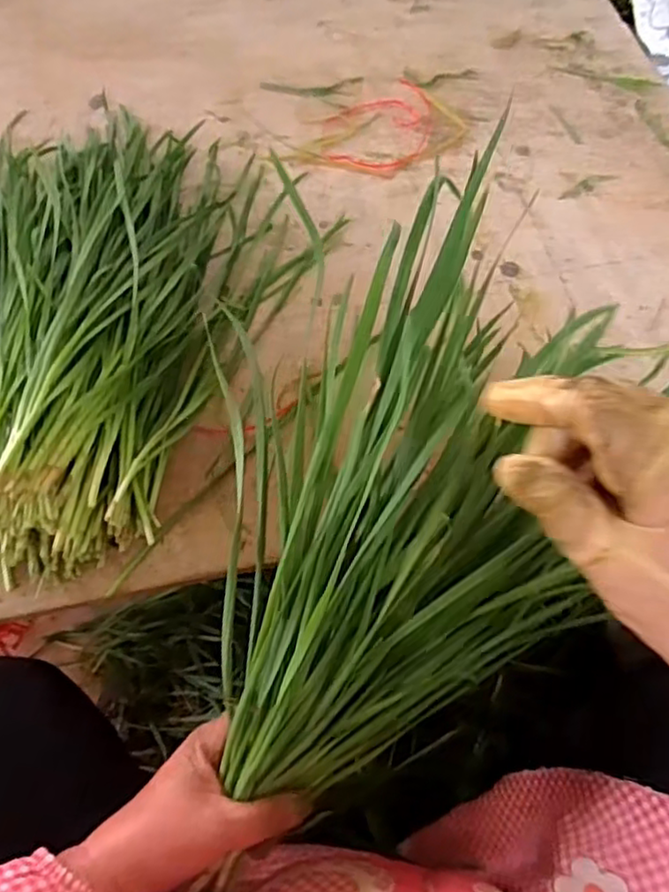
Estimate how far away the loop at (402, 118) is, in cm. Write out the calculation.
Opposite edges: (323, 163), (432, 107)
Real span: about 12.6 cm
Apparent span = sqrt((432 - 323)^2 + (163 - 107)^2) = 123 px
Focal length: about 640 px
Distance from the camera = focal length * real span / apparent span = 640 * 12.6 / 123 = 65.6 cm
